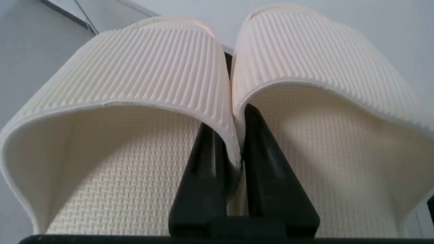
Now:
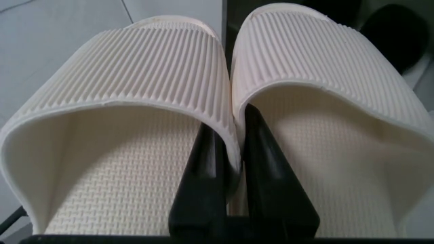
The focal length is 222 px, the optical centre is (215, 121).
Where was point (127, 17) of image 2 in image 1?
hidden
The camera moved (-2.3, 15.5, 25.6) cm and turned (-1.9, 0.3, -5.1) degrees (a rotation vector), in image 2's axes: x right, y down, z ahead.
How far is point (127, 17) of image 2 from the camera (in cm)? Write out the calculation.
In image 1: hidden, so can't triangulate
Estimated depth ≈ 79.6 cm
